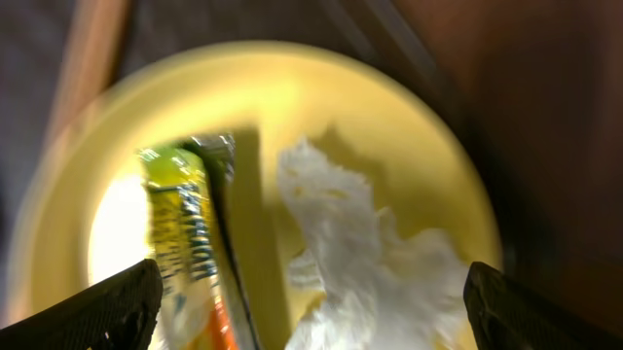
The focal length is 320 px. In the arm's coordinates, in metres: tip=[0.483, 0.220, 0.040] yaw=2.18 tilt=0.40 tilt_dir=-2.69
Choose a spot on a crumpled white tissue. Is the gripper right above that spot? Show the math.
Crumpled white tissue: pixel (370, 262)
Going straight down, the gripper lands at: (302, 253)
Offset right in the picture ≈ 0.028 m
Offset up in the picture ≈ -0.002 m
Picture right, in the arm's axes = (cos(yaw), sin(yaw)) = (cos(2.18), sin(2.18)) = (-0.572, 0.820)
Picture up, in the arm's axes = (-sin(yaw), cos(yaw)) = (-0.820, -0.572)
Move = offset right × picture right + offset up × picture up = 0.028 × (-0.572, 0.820) + (-0.002) × (-0.820, -0.572) = (-0.014, 0.024) m
Goal = tip + move = (0.483, 0.220) + (-0.014, 0.024) = (0.469, 0.244) m
Distance to move = √((-0.014)² + 0.024²) = 0.028 m
Lined up (within 0.02 m)? 0.028 ≥ 0.02, so no
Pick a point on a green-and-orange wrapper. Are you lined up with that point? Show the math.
Green-and-orange wrapper: pixel (185, 242)
Going straight down, the gripper lands at: (302, 253)
Offset right in the picture ≈ -0.046 m
Offset up in the picture ≈ 0.007 m
Picture right, in the arm's axes = (cos(yaw), sin(yaw)) = (cos(2.18), sin(2.18)) = (-0.572, 0.820)
Picture up, in the arm's axes = (-sin(yaw), cos(yaw)) = (-0.820, -0.572)
Move = offset right × picture right + offset up × picture up = -0.046 × (-0.572, 0.820) + 0.007 × (-0.820, -0.572) = (0.021, -0.042) m
Goal = tip + move = (0.483, 0.220) + (0.021, -0.042) = (0.504, 0.178) m
Distance to move = √(0.021² + (-0.042)²) = 0.047 m
Lined up (within 0.02 m)? 0.047 ≥ 0.02, so no
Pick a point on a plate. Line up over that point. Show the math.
Plate: pixel (291, 107)
Going straight down, the gripper lands at: (302, 253)
Offset right in the picture ≈ -0.005 m
Offset up in the picture ≈ 0.061 m
Picture right, in the arm's axes = (cos(yaw), sin(yaw)) = (cos(2.18), sin(2.18)) = (-0.572, 0.820)
Picture up, in the arm's axes = (-sin(yaw), cos(yaw)) = (-0.820, -0.572)
Move = offset right × picture right + offset up × picture up = -0.005 × (-0.572, 0.820) + 0.061 × (-0.820, -0.572) = (-0.047, -0.039) m
Goal = tip + move = (0.483, 0.220) + (-0.047, -0.039) = (0.436, 0.181) m
Distance to move = √((-0.047)² + (-0.039)²) = 0.061 m
Lined up before the move (within 0.02 m)? 0.061 ≥ 0.02, so no
